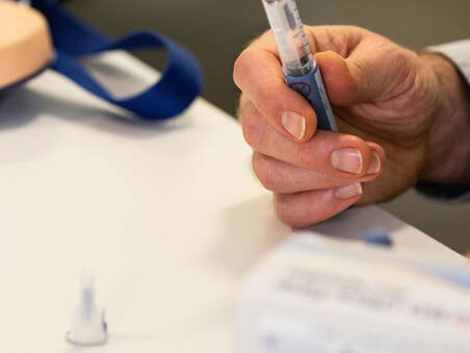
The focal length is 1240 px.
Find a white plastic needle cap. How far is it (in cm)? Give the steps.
Pixel: (87, 317)
Edge pixels: (87, 271), (87, 346)
Apparent span = 346 − 271 = 75 px
Real span ≈ 3.5 cm
Distance from the camera = focal length × real span ÷ apparent span = 1240 × 3.5 ÷ 75 = 57.9 cm
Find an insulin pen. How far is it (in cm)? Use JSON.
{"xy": [295, 47], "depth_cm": 60.3}
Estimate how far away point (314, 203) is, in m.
0.654
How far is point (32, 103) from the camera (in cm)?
82.4
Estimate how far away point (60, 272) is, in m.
0.627
